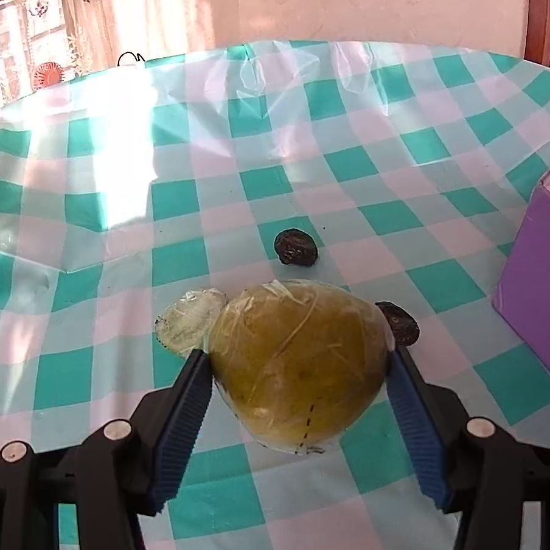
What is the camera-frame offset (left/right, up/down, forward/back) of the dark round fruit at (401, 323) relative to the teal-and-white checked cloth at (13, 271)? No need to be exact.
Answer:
right: 35 cm, down: 3 cm and back: 3 cm
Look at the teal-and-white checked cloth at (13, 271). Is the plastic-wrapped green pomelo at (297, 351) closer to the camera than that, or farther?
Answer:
closer
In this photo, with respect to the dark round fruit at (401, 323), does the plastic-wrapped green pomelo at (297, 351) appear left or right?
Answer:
left
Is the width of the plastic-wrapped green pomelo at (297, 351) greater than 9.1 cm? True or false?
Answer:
false
